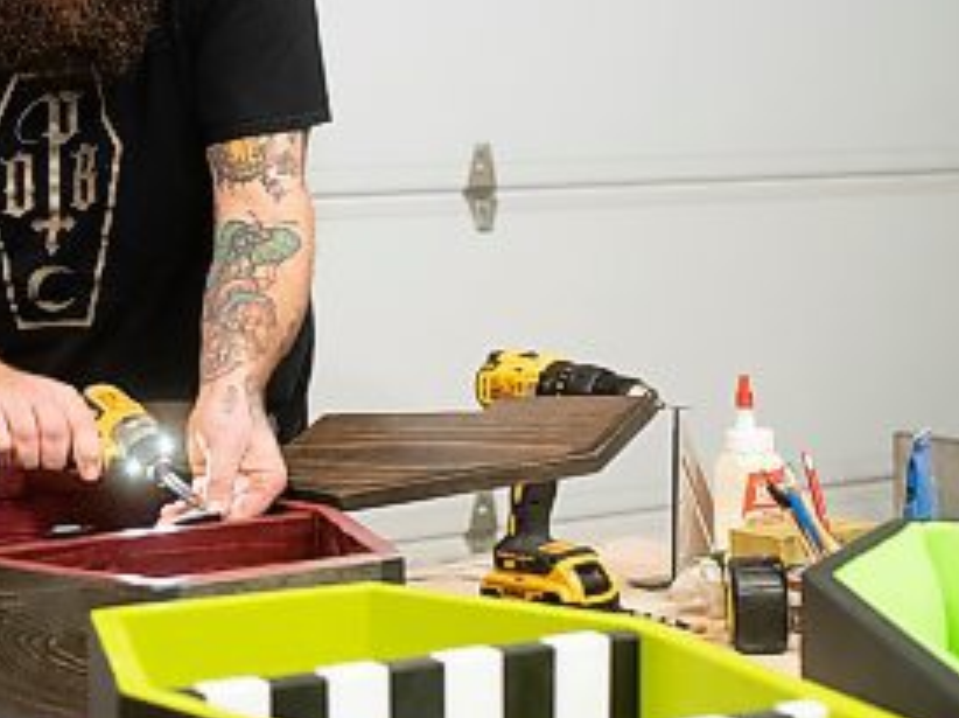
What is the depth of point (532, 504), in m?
2.018
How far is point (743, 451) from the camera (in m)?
2.213
